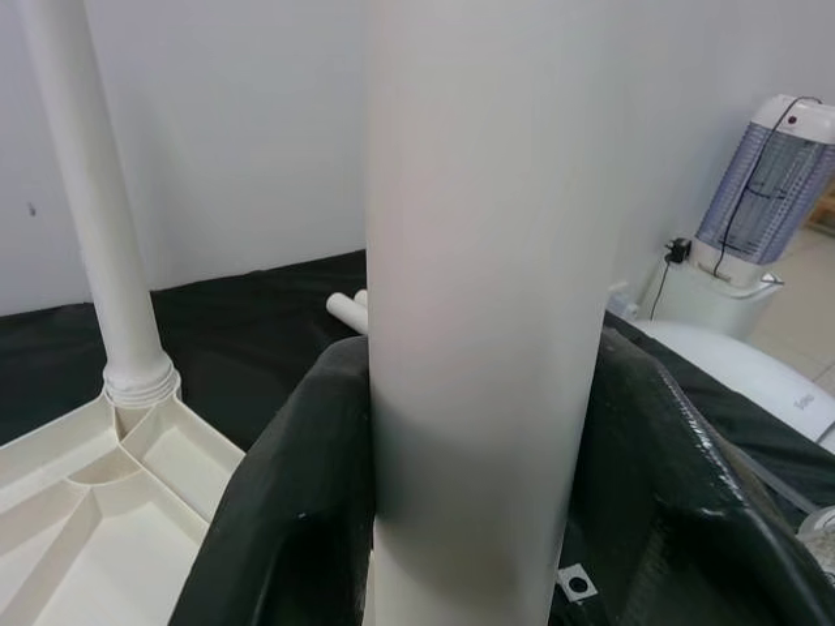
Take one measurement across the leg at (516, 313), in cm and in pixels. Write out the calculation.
Real size: about 3.0 cm
Endpoints: (371, 313), (603, 313)
Size in pixels = 603 - 371 = 232 px
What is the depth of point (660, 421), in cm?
6.2
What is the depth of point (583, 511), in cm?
7.5
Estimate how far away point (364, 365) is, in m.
0.076
